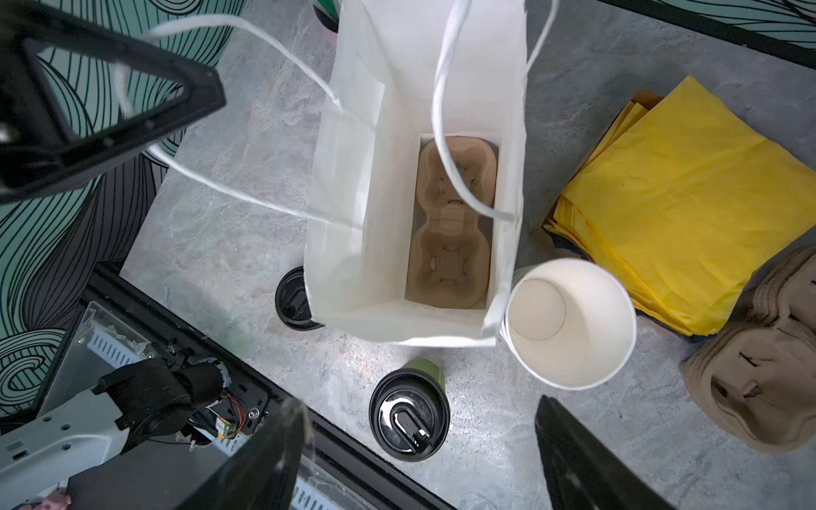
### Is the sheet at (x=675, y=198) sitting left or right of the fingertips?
Right for the sheet at (x=675, y=198).

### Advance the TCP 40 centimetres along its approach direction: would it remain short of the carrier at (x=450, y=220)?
No

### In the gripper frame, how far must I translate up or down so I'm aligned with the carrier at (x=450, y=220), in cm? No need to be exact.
Move the gripper 5 centimetres down.

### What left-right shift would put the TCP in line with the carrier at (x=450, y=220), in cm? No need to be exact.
I'd say 4 centimetres to the right.

